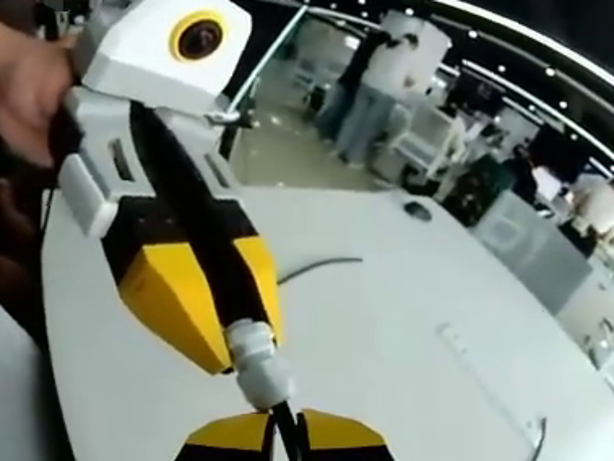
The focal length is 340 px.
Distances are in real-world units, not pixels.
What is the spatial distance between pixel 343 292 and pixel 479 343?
312mm

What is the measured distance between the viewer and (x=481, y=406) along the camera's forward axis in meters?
0.451

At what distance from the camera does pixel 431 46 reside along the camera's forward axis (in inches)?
177.90

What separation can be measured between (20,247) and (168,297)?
2.325ft

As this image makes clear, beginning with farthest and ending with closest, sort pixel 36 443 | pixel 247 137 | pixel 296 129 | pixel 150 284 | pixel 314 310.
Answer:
pixel 296 129 > pixel 247 137 > pixel 314 310 > pixel 36 443 > pixel 150 284

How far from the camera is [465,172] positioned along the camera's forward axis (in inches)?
102.91

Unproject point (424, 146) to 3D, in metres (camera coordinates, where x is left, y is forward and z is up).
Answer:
(-1.019, 2.784, 0.719)

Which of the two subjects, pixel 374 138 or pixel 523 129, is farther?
pixel 523 129

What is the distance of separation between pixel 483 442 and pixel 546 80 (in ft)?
18.128

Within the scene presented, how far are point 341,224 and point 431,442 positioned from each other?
486mm

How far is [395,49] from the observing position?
120.40 inches

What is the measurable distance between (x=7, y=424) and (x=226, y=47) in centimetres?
33.8

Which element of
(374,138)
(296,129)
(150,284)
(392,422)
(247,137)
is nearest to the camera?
(150,284)

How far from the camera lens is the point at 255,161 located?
2709 mm

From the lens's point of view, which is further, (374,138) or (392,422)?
(374,138)

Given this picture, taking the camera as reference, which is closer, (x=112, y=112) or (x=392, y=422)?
(x=112, y=112)

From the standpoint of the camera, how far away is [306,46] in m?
4.758

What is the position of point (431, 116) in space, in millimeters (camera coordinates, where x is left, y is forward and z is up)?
(-1074, 2702, 978)

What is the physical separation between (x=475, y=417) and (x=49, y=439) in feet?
1.816

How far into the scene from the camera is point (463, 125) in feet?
8.976

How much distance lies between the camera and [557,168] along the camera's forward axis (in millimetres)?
2618

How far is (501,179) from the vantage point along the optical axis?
90.44 inches

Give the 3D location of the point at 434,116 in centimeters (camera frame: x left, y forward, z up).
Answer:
(-109.7, 268.2, 97.4)
